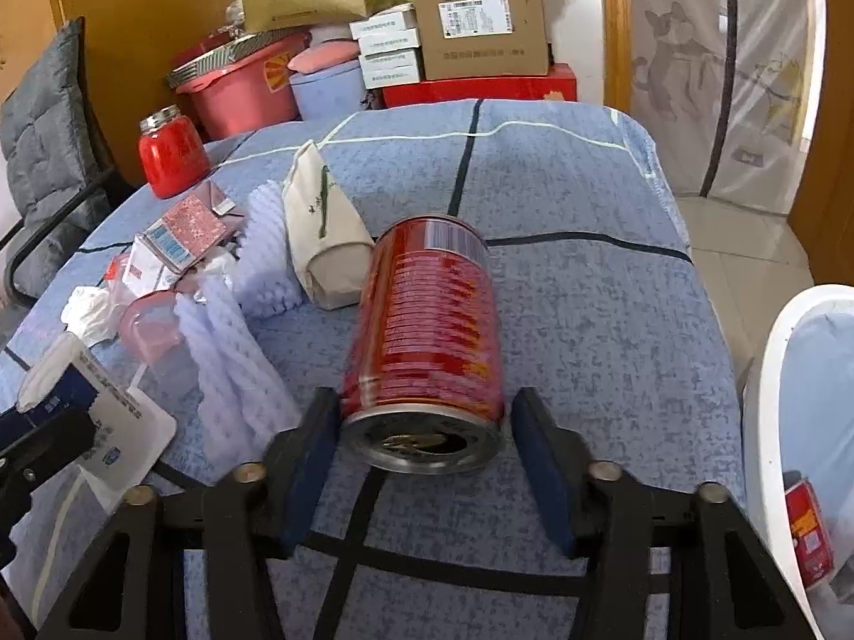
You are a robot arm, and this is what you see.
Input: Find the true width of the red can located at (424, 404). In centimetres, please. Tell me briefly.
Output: 4.3 cm, roughly.
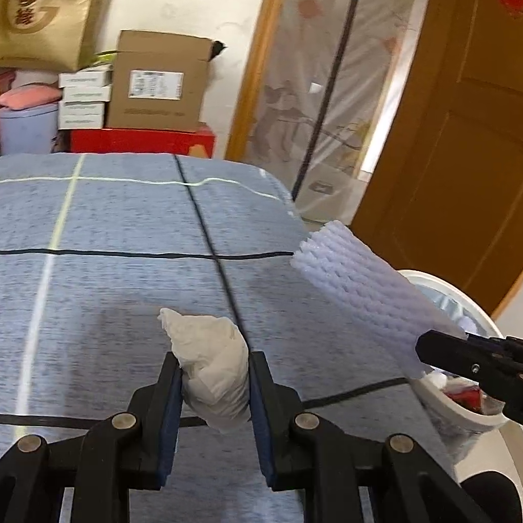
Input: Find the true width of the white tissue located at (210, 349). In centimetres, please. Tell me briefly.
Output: 2.4 cm, roughly.
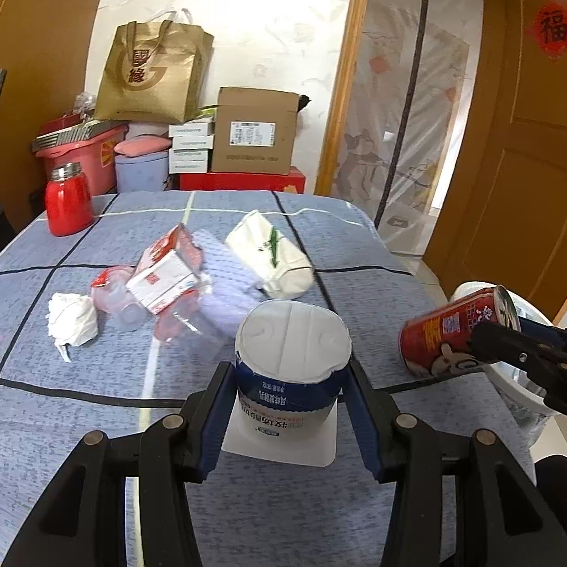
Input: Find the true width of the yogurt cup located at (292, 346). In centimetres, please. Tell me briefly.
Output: 4.3 cm, roughly.
